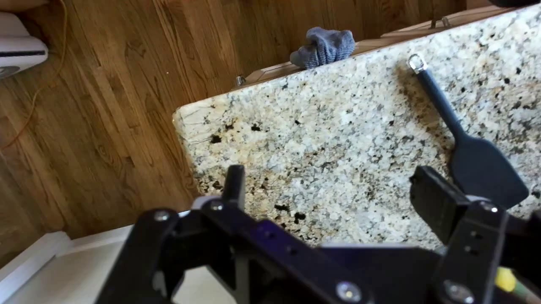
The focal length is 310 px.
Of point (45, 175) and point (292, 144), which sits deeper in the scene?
point (45, 175)

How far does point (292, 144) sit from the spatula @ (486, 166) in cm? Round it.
36 cm

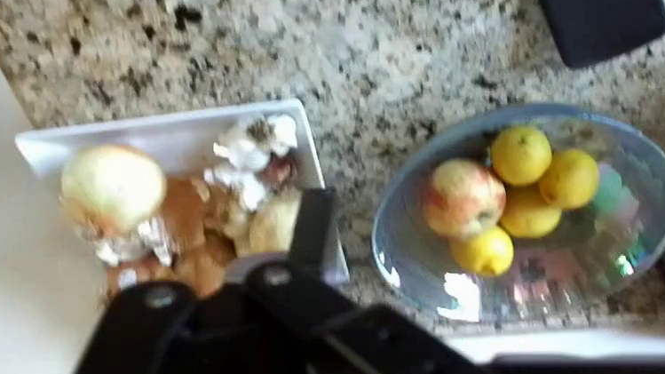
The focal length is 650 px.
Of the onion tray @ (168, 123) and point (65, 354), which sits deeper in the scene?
point (65, 354)

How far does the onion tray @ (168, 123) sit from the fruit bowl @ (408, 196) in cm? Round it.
25 cm

